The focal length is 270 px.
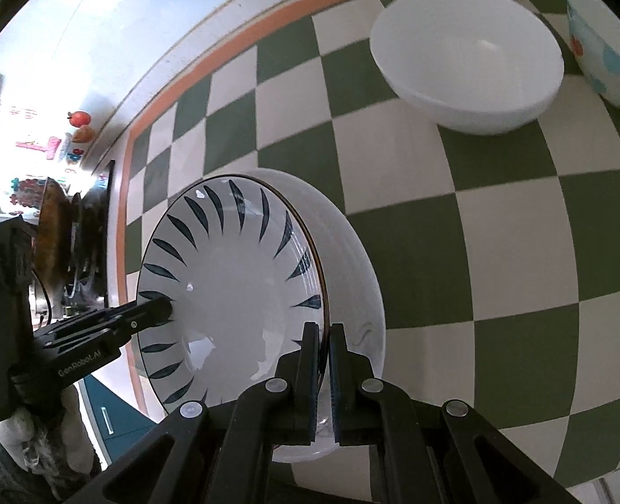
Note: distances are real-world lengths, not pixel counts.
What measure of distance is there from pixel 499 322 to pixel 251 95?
0.293 meters

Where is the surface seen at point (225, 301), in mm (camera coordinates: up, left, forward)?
(-33, 58, 179)

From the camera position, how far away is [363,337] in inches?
4.52

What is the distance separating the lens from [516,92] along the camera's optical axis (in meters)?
0.126

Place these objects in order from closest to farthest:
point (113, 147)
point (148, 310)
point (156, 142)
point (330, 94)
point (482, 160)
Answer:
point (482, 160) → point (148, 310) → point (330, 94) → point (156, 142) → point (113, 147)

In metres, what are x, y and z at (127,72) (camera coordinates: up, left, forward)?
(0.306, 0.313, 0.313)

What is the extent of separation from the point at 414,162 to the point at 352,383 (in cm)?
14.5

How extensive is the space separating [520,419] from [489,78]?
23.9 cm

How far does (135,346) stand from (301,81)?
0.423m

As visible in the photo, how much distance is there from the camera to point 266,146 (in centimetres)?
23.1

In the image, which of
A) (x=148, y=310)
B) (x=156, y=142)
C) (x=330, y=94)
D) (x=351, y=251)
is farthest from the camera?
(x=156, y=142)

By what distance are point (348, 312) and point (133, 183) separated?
1.407 ft

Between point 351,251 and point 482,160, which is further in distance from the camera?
point 482,160

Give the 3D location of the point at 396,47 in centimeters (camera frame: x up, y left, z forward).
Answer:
(12.7, -5.1, 13.0)

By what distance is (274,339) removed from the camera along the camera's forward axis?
15.9 cm

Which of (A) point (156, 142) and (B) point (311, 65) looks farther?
(A) point (156, 142)

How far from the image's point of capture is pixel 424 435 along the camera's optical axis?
0.192 ft

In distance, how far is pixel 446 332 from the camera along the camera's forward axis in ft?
0.491

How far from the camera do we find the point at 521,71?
0.397 ft

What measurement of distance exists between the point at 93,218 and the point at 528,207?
70.0 centimetres

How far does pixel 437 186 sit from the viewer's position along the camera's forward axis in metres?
0.158

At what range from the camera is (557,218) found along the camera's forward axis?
0.116 metres

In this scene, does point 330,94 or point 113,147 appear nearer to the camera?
point 330,94
